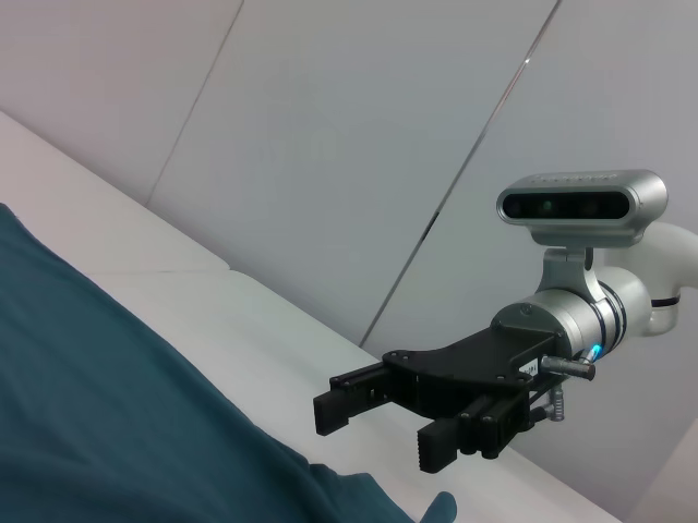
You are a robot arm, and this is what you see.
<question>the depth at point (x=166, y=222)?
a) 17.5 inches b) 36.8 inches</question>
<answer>b</answer>
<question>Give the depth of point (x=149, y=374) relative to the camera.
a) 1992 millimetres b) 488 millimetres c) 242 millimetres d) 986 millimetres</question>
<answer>b</answer>
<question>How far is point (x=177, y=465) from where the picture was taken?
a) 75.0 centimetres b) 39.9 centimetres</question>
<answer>b</answer>
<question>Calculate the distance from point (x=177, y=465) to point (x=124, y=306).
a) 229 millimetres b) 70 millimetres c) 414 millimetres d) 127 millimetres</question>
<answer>a</answer>
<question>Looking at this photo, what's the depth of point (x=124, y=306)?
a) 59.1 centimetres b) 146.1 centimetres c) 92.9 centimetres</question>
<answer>a</answer>
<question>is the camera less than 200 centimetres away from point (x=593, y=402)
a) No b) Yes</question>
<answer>b</answer>
